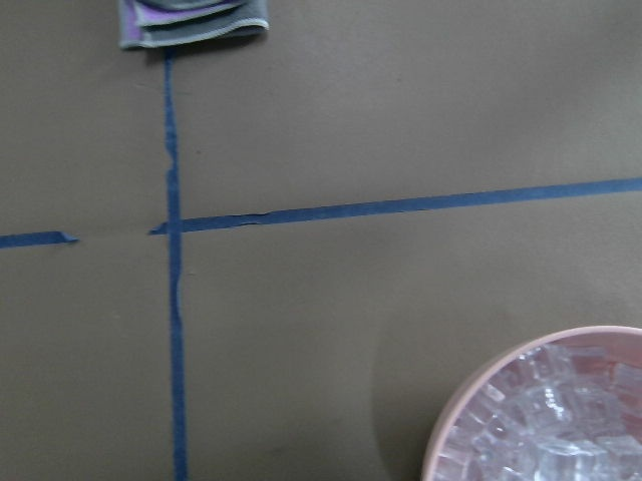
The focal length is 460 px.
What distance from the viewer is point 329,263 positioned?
356 millimetres

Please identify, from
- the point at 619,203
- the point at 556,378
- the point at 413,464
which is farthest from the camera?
the point at 619,203

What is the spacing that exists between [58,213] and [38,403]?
5.64 inches

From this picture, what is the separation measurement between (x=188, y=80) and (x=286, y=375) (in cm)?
24.6

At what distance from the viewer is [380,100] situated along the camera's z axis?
0.373 meters

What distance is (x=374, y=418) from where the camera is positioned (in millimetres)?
340

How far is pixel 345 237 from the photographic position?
0.358 meters

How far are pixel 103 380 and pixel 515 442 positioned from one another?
0.941 ft

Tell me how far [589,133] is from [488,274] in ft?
0.461

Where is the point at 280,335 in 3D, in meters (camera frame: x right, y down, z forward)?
(-0.031, 0.072, 0.348)

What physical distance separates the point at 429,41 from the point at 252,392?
31.1cm

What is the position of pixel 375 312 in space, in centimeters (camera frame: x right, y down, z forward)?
(4.0, 5.5, 35.0)

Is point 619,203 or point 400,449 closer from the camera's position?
point 400,449

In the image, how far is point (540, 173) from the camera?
36.4cm

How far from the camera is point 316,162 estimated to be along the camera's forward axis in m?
0.366

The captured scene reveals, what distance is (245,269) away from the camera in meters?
0.355

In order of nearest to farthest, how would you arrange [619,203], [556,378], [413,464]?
[556,378] < [413,464] < [619,203]

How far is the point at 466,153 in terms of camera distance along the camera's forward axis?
366 mm

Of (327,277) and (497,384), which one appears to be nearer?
(497,384)

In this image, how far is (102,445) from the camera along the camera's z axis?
13.34 inches

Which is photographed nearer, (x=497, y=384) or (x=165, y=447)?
(x=497, y=384)

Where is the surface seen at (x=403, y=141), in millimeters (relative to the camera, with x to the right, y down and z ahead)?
(65, -77, 368)

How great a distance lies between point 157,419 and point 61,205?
0.181m
